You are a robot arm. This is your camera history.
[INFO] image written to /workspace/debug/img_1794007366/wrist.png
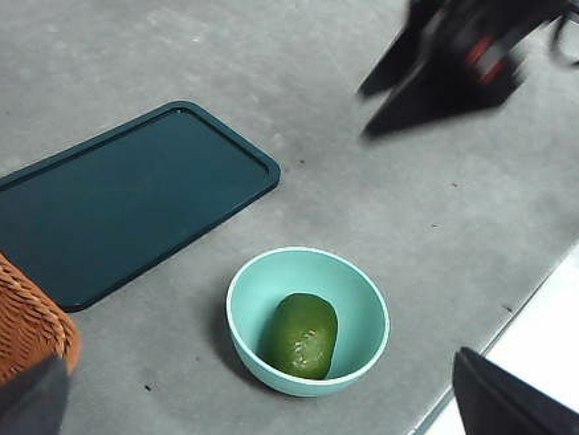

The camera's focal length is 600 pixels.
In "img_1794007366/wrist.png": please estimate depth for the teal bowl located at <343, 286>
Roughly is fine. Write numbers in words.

Nineteen inches

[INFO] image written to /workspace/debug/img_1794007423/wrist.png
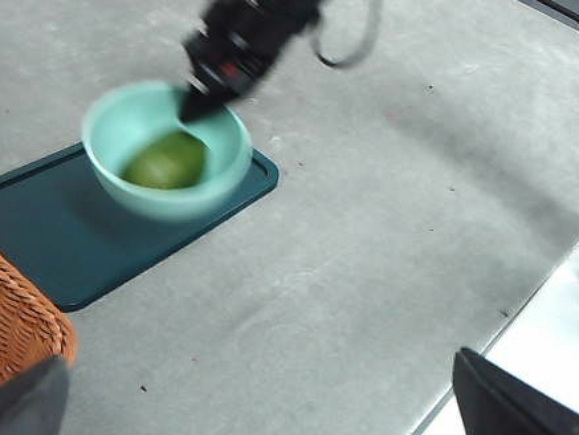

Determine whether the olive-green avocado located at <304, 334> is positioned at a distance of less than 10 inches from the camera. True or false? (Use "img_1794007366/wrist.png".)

False

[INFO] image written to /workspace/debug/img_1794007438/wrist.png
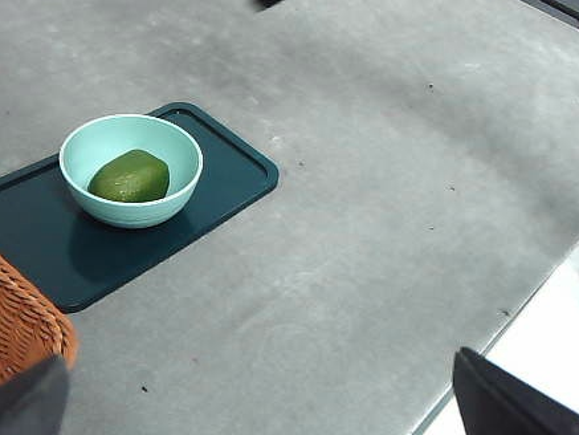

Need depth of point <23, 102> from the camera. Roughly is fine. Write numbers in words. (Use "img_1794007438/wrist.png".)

Twenty-five inches

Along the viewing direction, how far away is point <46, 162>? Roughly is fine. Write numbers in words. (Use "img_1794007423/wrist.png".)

Twenty-two inches

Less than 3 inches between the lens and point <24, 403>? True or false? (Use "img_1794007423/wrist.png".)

False

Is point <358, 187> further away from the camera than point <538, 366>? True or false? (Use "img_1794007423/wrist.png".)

True

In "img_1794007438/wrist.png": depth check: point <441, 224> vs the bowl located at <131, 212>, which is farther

Point <441, 224>

